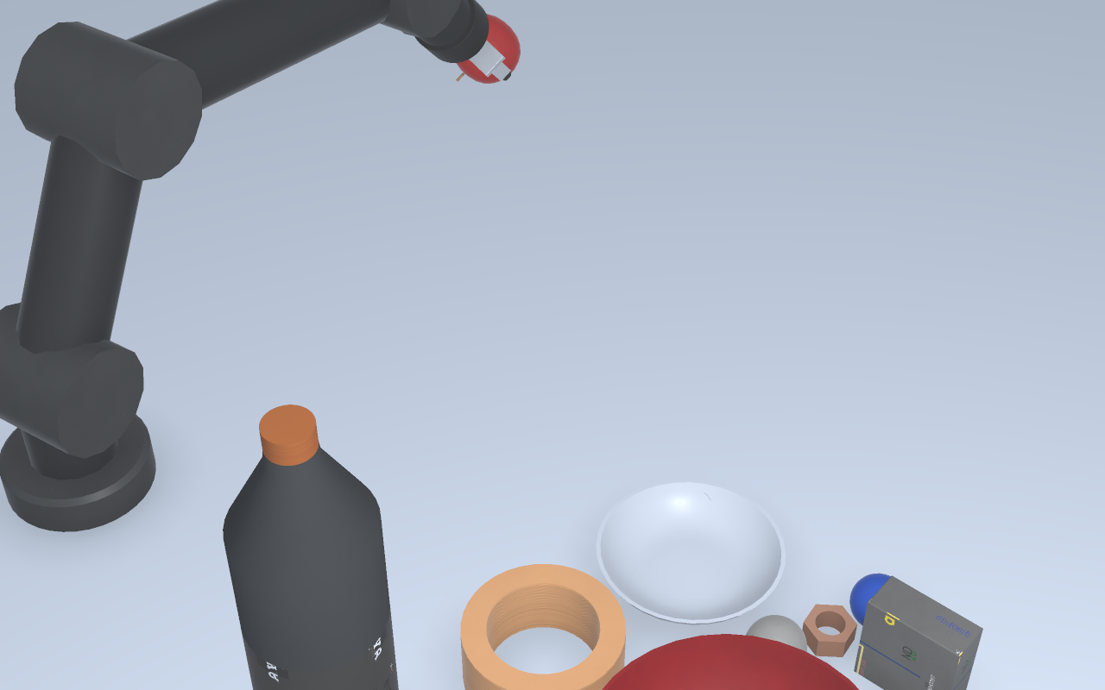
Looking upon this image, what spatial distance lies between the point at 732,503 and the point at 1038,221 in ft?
1.564

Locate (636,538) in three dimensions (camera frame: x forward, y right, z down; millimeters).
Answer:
(1224, 62, 142)

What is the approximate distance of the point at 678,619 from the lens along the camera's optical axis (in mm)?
1144

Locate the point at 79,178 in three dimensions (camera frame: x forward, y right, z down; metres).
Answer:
(1.131, -0.320, -0.113)

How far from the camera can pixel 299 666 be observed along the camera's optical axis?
0.951 meters

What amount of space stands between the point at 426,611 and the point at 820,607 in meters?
0.276

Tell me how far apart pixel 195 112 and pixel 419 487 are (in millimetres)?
327

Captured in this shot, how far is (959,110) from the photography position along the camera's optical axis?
5.400 feet

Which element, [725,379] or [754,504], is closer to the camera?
[754,504]

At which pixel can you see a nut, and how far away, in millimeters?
[832, 620], 1169 millimeters

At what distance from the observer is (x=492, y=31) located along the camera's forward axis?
1.533m

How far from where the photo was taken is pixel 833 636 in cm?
114.7

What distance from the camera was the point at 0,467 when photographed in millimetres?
1242

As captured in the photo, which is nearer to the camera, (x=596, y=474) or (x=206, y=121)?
(x=596, y=474)

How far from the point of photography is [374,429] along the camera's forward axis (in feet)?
4.323

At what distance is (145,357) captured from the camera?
54.31 inches

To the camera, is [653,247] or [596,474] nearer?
[596,474]

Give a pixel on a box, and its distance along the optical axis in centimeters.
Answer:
[915,642], 108.4 centimeters

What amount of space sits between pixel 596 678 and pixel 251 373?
0.438 meters
